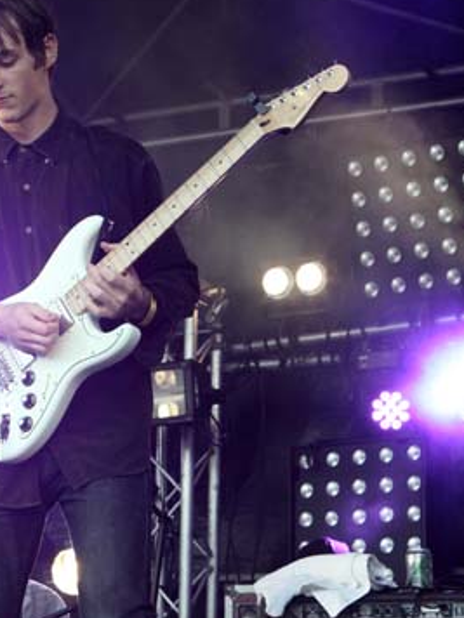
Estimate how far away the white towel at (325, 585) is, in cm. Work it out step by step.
Opposite edges: (258, 602), (390, 569)
Actual span ≈ 33.2 cm
Span in pixels = √((390 - 258)² + (602 - 569)²) = 136 px
Focal length ≈ 1410 px
Distance from the camera = focal length × actual span / span in pixels = 1410 × 33.2 / 136 = 344.2 cm
